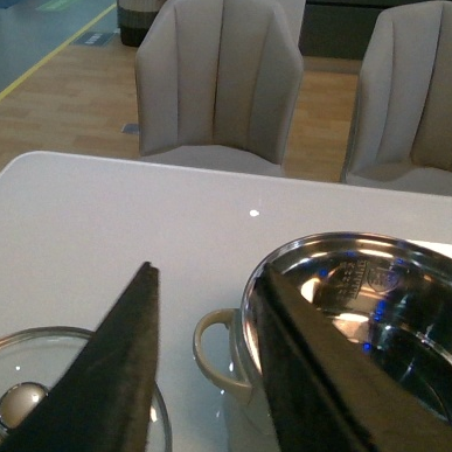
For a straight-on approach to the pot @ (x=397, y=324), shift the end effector 21 centimetres to the right and 26 centimetres down.
